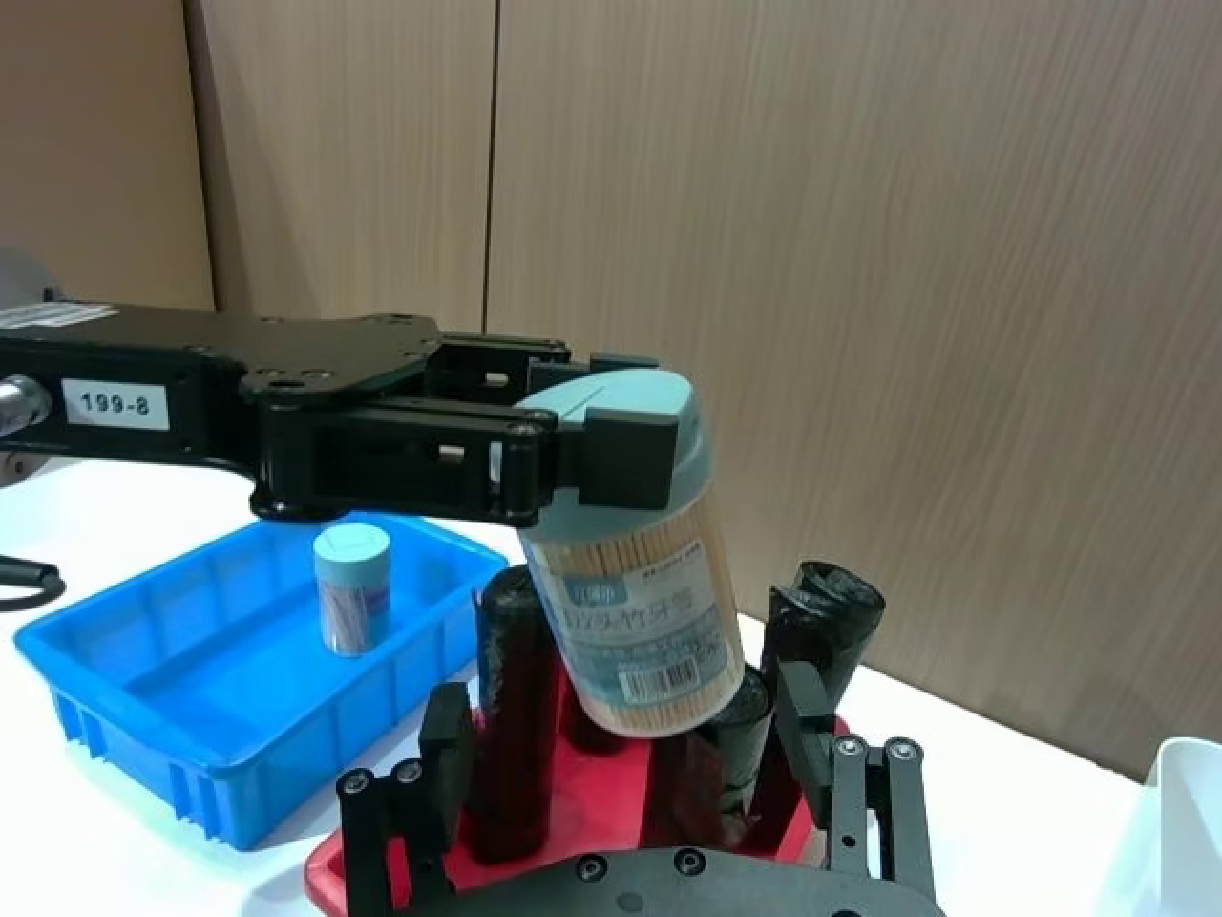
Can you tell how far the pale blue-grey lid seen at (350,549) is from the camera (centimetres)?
Roughly 50.2 cm from the viewpoint.
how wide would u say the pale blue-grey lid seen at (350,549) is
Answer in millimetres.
Something like 46 mm.
